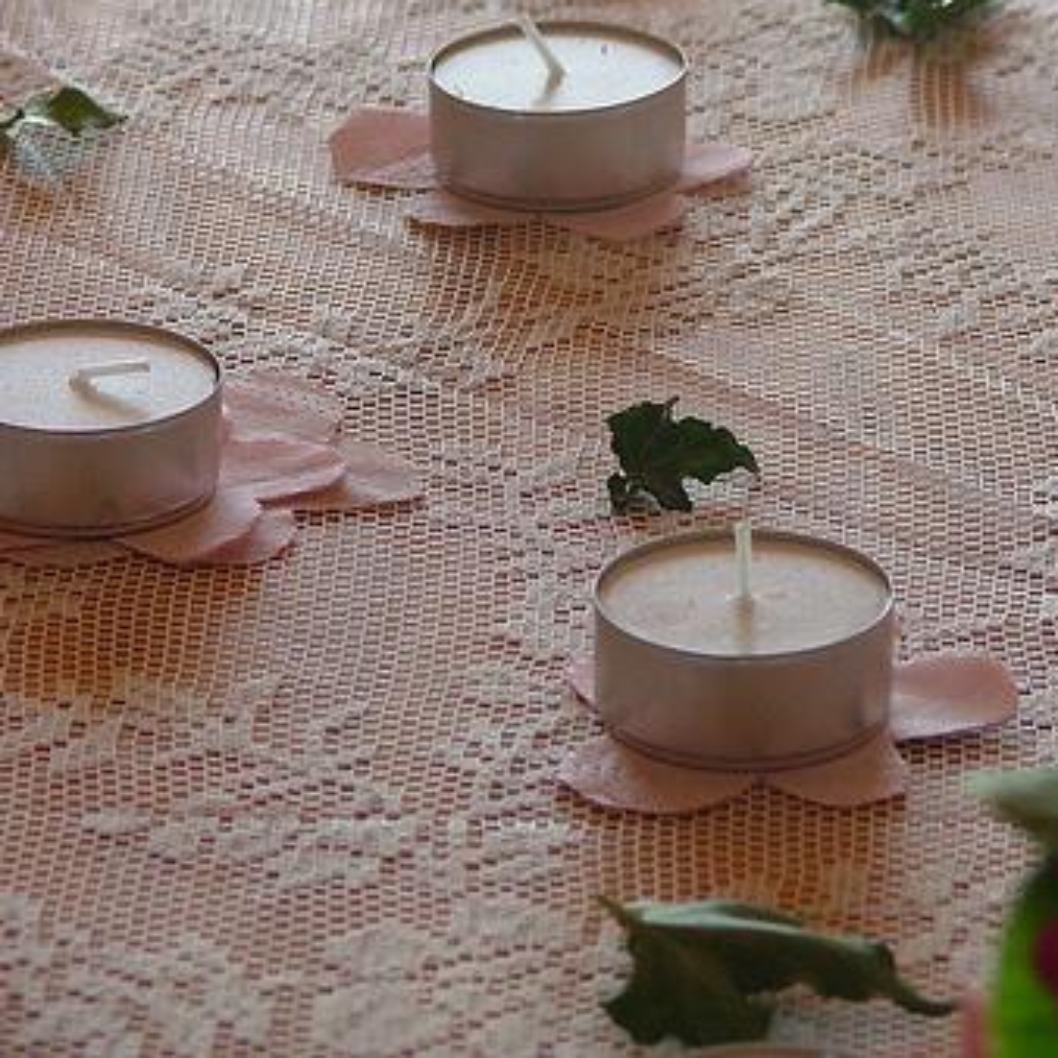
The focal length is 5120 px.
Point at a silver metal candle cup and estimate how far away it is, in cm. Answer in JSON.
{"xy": [743, 687], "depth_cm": 65.3}
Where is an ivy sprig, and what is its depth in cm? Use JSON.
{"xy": [740, 971], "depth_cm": 60.9}
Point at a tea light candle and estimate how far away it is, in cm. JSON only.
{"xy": [743, 649], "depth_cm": 66.1}
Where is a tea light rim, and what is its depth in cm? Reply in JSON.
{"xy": [743, 655], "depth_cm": 65.2}
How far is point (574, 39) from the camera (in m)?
0.851
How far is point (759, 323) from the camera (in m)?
0.788
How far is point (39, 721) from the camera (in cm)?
67.4
